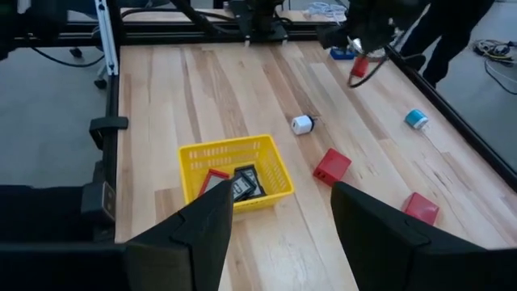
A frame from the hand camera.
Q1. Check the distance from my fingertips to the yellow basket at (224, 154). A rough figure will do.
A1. 33 centimetres

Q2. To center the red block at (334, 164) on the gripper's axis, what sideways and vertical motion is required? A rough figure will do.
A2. Right 12 centimetres / down 13 centimetres

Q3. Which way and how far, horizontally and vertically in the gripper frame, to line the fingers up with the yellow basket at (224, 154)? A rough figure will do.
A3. Left 7 centimetres / down 11 centimetres

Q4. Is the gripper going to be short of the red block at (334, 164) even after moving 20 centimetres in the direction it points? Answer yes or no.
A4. Yes

